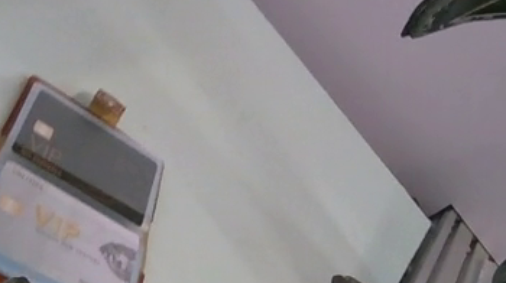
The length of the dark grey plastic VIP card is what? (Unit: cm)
about 8.8 centimeters
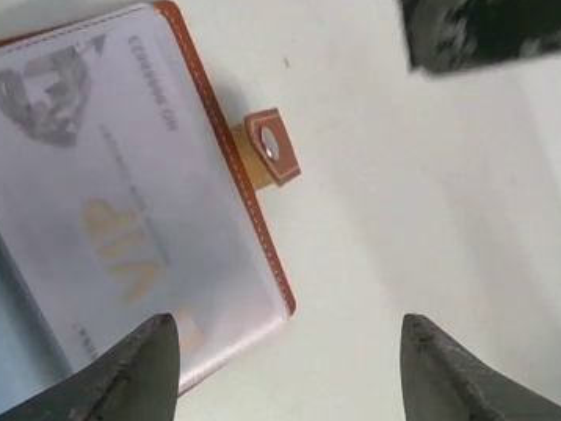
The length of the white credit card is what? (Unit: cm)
about 9.4 centimeters
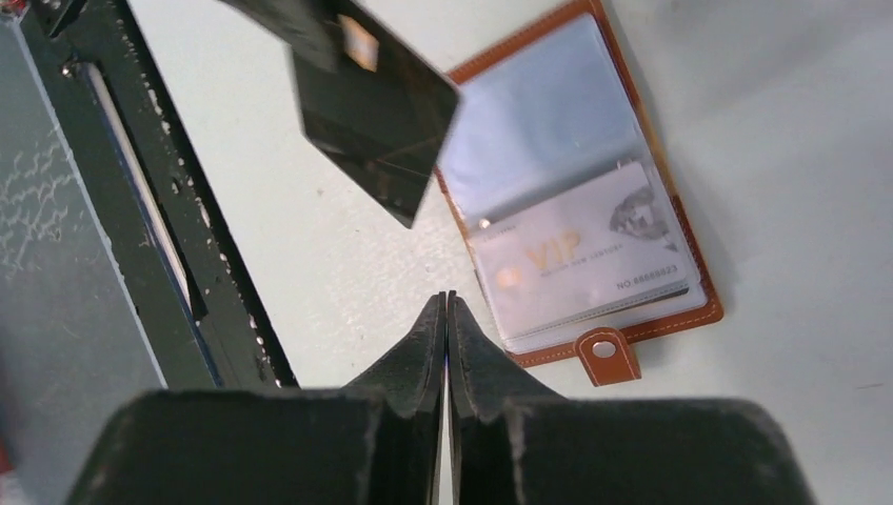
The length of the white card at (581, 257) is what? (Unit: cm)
about 8.9 centimeters
